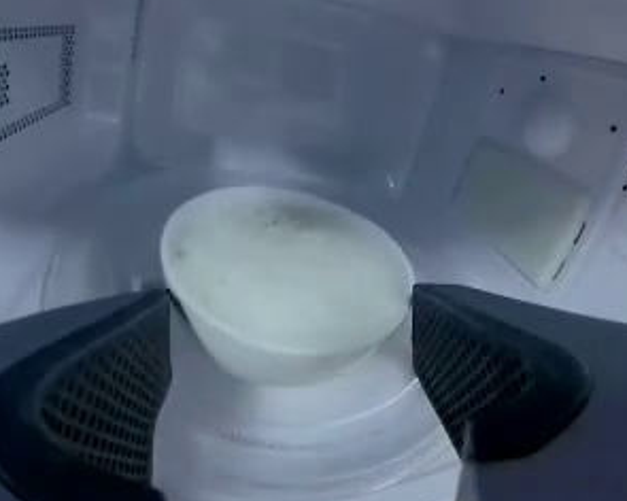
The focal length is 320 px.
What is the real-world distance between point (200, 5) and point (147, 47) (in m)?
0.06

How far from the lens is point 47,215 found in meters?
0.15

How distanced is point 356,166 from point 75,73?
251 millimetres

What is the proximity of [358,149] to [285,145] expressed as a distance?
71 mm

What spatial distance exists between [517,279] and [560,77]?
0.446 ft

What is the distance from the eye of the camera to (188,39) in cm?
19.9

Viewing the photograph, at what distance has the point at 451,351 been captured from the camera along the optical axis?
84 millimetres

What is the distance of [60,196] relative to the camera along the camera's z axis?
0.16 meters

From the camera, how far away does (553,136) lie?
0.564 ft

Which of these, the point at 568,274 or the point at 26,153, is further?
the point at 568,274

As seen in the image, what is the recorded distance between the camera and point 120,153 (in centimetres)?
22.2

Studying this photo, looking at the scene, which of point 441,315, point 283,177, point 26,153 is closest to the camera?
point 441,315

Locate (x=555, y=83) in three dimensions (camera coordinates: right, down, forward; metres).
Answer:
(0.161, -0.093, 0.162)

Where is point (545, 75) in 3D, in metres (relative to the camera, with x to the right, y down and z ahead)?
(0.160, -0.103, 0.168)

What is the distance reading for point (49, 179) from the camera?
0.491ft

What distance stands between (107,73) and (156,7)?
0.07m

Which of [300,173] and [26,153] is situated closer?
[26,153]

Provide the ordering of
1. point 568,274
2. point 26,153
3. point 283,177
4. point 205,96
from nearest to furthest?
1. point 26,153
2. point 568,274
3. point 205,96
4. point 283,177

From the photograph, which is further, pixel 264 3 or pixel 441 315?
pixel 264 3

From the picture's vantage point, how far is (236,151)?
27.1cm

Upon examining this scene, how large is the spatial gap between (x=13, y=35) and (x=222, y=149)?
19.1cm

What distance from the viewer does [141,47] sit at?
0.19 m

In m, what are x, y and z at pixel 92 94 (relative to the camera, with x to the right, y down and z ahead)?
(-0.151, -0.095, 0.169)
